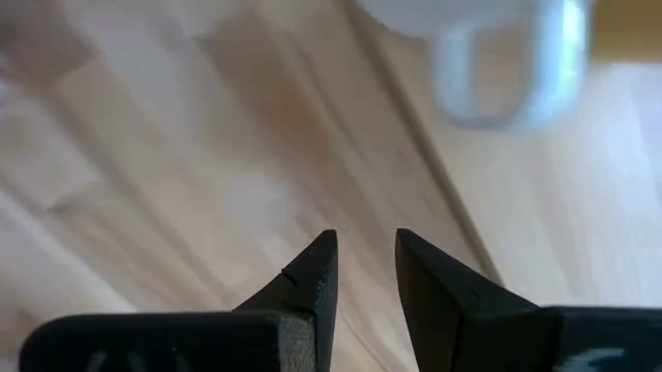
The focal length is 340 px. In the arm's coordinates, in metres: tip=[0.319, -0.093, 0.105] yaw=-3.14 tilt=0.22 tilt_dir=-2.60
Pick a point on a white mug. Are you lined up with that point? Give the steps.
White mug: pixel (557, 67)
Where the gripper would land: (319, 173)
Gap right in the picture ≈ 0.052 m
Gap up in the picture ≈ 0.056 m
Picture right, in the arm's axes = (cos(yaw), sin(yaw)) = (cos(-3.14), sin(-3.14)) = (-1.000, -0.002)
Picture up, in the arm's axes = (-sin(yaw), cos(yaw)) = (0.002, -1.000)
Move = gap right × picture right + gap up × picture up = 0.052 × (-1.000, -0.002) + 0.056 × (0.002, -1.000) = (-0.052, -0.056) m
Goal = tip + move = (0.319, -0.093) + (-0.052, -0.056) = (0.267, -0.149) m
Length of the move = √((-0.052)² + (-0.056)²) = 0.076 m
Lined up (within 0.02 m)? 0.076 ≥ 0.02, so no
